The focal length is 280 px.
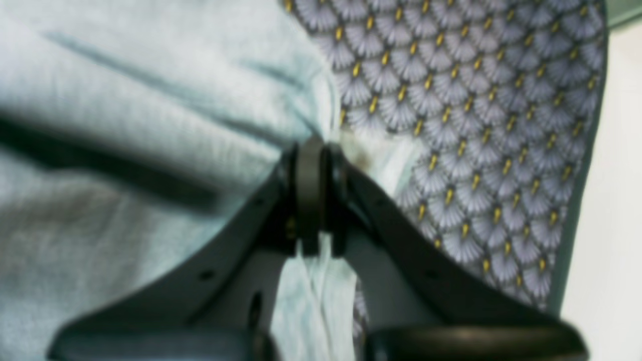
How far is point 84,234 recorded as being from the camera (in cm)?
13.7

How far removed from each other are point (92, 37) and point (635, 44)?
47.5cm

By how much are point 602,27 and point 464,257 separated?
243 mm

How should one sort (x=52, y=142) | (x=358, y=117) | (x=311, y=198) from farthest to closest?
(x=358, y=117) > (x=52, y=142) > (x=311, y=198)

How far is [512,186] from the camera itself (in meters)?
0.23

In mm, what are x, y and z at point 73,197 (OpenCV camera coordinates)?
(-123, 8, 135)

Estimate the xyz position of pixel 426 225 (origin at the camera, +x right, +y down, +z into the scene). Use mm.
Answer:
(77, 33, 203)

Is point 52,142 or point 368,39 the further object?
point 368,39

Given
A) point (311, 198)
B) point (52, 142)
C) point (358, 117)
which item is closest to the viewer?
point (311, 198)

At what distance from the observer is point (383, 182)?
198 millimetres

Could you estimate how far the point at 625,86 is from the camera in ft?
0.91

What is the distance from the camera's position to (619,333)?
25.1 centimetres

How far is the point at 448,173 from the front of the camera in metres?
0.21

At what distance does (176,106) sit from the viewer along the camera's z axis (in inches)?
5.82

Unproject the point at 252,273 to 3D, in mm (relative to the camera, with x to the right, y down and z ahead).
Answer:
(-17, 23, 68)

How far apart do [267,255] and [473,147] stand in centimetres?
20.2

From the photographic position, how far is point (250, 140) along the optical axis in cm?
15.4

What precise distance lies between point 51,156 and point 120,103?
1.65 inches

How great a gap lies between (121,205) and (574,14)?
37.7 centimetres

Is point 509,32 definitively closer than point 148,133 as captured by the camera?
No

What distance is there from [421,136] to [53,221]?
0.23m

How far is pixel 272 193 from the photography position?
0.09 metres

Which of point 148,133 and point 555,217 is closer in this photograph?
point 148,133
